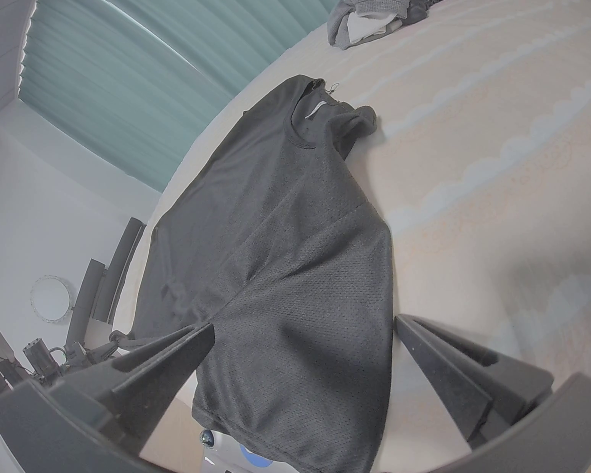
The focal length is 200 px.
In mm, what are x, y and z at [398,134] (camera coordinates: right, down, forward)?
(78, -76, 127)

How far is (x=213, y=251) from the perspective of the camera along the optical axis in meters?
0.230

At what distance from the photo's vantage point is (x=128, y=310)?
1.618 ft

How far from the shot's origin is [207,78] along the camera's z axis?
1232 mm

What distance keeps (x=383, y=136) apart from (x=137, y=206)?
273.8cm

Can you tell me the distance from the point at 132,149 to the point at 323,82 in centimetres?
245.2

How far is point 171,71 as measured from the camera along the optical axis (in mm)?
1131

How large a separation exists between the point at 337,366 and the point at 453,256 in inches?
3.01

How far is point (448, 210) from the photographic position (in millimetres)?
87

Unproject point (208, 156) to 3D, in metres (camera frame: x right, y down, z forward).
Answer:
(-0.270, -0.244, 0.551)

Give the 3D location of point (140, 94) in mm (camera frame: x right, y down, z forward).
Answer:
(-1404, -1253, 1226)

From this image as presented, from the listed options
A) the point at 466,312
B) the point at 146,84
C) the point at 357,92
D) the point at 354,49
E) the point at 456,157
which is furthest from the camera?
the point at 146,84

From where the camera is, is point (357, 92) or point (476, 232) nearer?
point (476, 232)

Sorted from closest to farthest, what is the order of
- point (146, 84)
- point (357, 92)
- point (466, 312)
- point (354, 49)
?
1. point (466, 312)
2. point (357, 92)
3. point (354, 49)
4. point (146, 84)

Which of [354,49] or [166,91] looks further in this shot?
[166,91]

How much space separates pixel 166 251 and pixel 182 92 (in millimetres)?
1699

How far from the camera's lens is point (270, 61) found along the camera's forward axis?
1149mm

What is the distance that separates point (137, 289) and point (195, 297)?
472 mm

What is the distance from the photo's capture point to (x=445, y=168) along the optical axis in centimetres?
9.5

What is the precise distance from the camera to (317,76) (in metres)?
0.287

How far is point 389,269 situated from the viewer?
95 millimetres

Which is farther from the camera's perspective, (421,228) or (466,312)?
(421,228)

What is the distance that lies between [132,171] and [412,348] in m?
2.907
